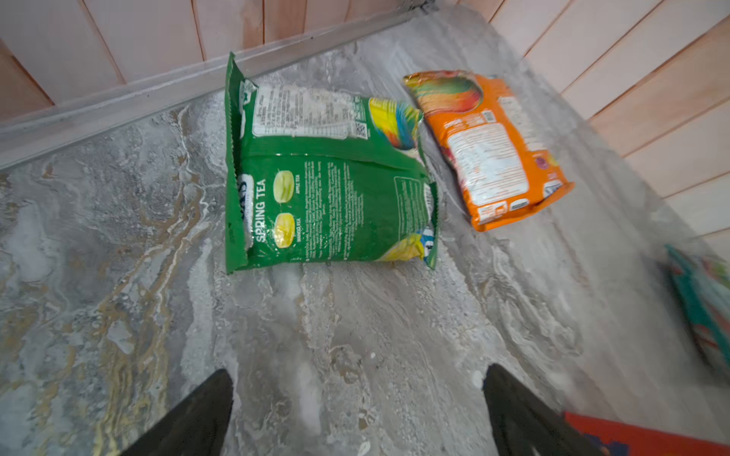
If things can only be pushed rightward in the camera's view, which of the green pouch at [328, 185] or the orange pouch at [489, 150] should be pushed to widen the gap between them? the orange pouch
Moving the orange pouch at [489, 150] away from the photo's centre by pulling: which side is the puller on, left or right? right
